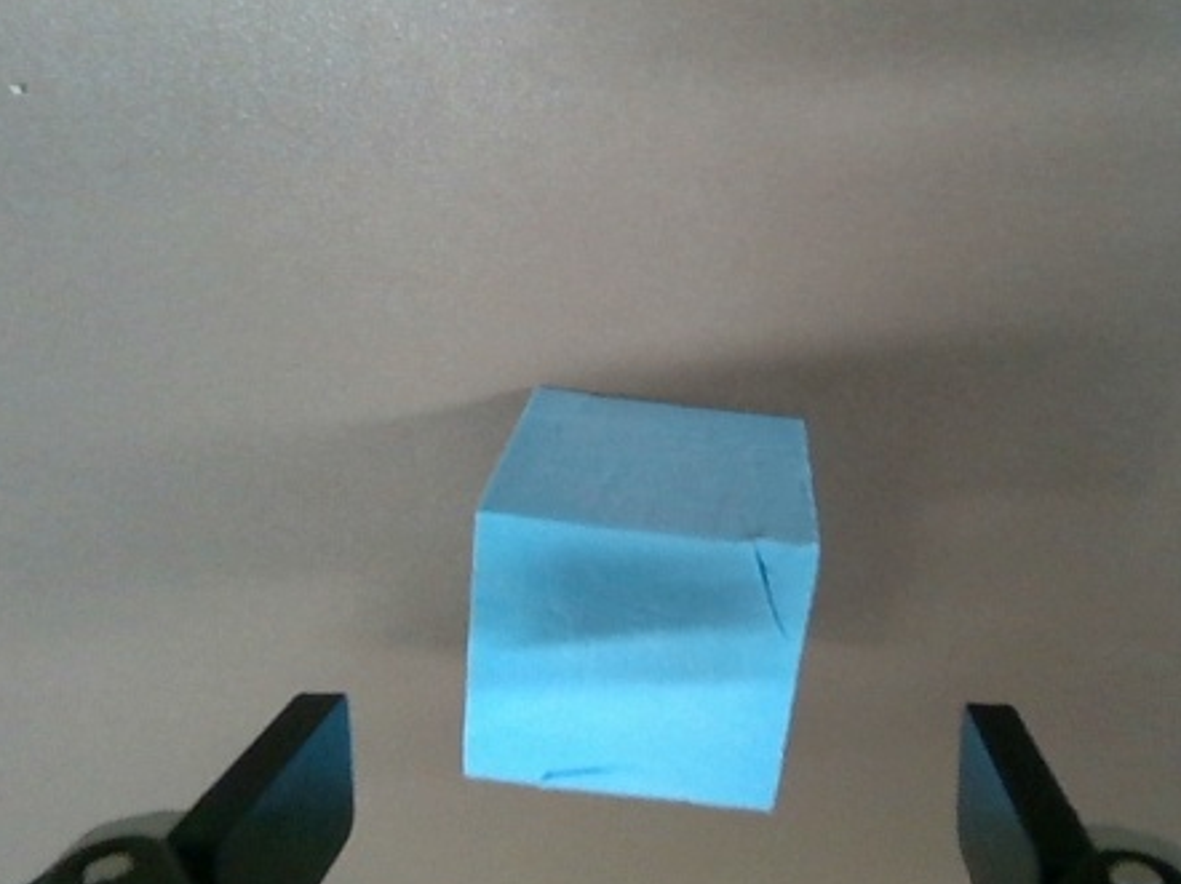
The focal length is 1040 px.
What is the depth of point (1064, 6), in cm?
20.4
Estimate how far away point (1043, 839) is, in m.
0.12
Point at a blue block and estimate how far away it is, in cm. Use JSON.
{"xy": [645, 532], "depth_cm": 18.2}
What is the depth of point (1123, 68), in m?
0.21
